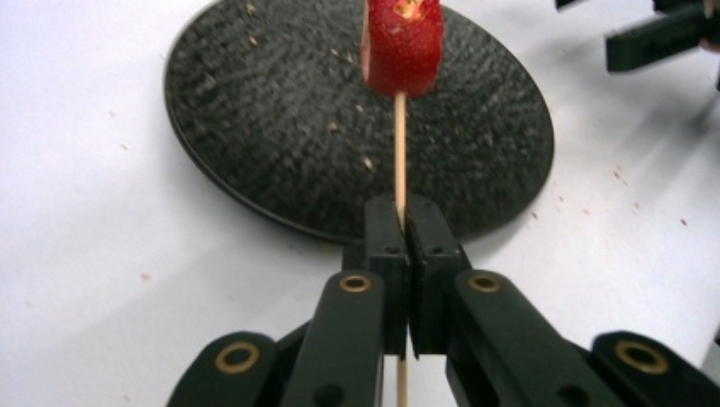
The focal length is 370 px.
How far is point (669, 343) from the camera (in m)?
0.170
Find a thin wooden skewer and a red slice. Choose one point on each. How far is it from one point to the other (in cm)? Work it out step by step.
Thin wooden skewer: at (401, 199), depth ≈ 9.8 cm
Red slice: at (401, 48), depth ≈ 8.7 cm
Difference in the image plane ≈ 3.6 cm
Depth difference = 9.8 - 8.7 = 1.1 cm
Total distance = sqrt(difference in the image plane^2 + depth difference^2) = sqrt(3.6^2 + 1.1^2) = 3.8 cm
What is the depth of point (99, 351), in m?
0.127
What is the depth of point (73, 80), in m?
0.192
